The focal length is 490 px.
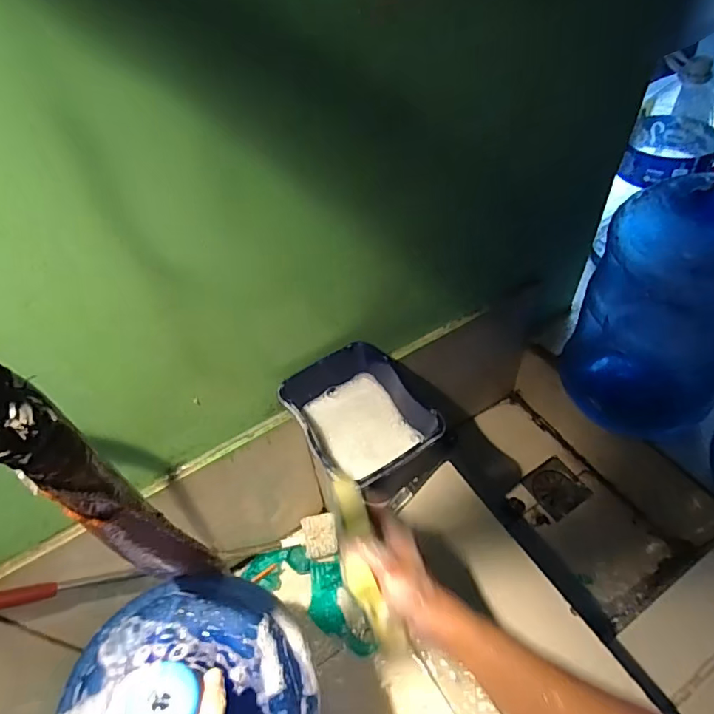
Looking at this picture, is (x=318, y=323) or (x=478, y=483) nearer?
(x=318, y=323)

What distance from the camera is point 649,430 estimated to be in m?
0.851

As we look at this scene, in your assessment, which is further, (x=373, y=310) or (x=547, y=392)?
(x=547, y=392)

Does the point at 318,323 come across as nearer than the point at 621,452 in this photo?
Yes

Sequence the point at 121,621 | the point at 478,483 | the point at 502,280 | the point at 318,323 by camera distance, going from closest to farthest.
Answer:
the point at 121,621 < the point at 318,323 < the point at 502,280 < the point at 478,483

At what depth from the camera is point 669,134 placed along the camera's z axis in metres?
1.008

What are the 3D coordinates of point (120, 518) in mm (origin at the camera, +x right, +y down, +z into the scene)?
(-157, 107, 327)

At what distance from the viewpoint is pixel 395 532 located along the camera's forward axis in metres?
0.469

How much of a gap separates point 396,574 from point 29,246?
425 millimetres

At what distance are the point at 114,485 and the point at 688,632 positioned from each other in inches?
29.75

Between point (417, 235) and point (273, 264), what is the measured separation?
0.230 metres

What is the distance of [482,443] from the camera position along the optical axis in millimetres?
1081

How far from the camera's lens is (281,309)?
2.078 feet

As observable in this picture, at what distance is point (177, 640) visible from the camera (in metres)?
0.493

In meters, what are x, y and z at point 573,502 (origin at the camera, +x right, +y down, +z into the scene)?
(0.450, 0.303, 1.020)

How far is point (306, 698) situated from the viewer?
0.500m

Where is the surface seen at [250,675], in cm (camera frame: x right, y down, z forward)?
(-10.3, 31.0, 47.9)

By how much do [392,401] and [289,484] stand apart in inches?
15.56

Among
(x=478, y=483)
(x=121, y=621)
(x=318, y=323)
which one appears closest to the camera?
(x=121, y=621)

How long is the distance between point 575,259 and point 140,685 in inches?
36.70

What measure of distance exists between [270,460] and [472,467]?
1.360 feet

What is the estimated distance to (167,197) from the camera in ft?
1.529

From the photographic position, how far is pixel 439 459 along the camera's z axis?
0.676m
